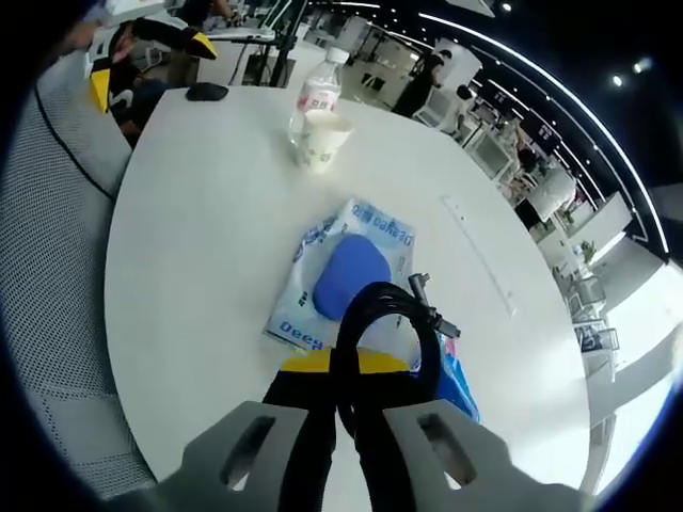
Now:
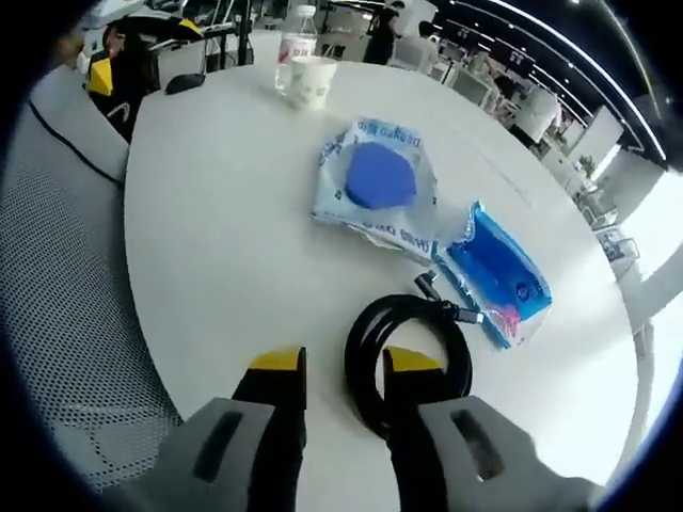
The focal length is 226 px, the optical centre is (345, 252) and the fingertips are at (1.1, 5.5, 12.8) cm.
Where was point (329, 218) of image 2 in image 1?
[281, 334]
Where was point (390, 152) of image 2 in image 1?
[374, 250]
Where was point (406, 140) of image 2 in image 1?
[398, 236]
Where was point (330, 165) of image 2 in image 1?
[305, 261]
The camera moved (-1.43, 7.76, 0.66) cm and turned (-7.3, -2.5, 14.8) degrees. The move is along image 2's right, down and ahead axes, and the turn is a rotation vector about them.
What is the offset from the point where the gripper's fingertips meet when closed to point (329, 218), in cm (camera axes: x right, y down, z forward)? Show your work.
In image 1: (281, 334)
Lens distortion: small
Corrected for the turn = (281, 334) rotated by (7.3, 2.5, -14.8) degrees = (312, 314)
Parallax in y = 314 − 218 = 96 px
Pixels from centre = 314 − 252 = 62 px
Depth = (focal length × move down − pixels from centre × move ahead) ÷ parallax = (226 × 7.76 − 62 × 0.66) ÷ 96 = (1753.76 − 40.92) ÷ 96 = 1712.84 ÷ 96 = 17.8 cm
Right of the camera = (x − centre x) × depth ÷ focal length = (329 − 345) × 17.8 ÷ 226 = -1.3 cm
Down from the camera = (y − centre y) × depth ÷ focal length = (218 − 252) × 17.8 ÷ 226 = -2.7 cm
Offset = (right, down, depth) − fingertips = (-1.3, -2.7, 17.8) − (1.1, 5.5, 12.8) = (-2.4, -8.2, 5.0) cm
Would the fingertips close on that exact spot? no
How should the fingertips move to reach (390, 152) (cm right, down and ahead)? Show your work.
In image 1: (374, 250)
Lens distortion: too large to triangulate
Depth ≈ 25.2 cm
Right of the camera ≈ 5.5 cm
Down from the camera ≈ -12.2 cm
Offset = (right, down, depth) − fingertips = (5.5, -12.2, 25.2) − (1.1, 5.5, 12.8) = (4.4, -17.7, 12.4) cm
Would the fingertips close on that exact spot? no
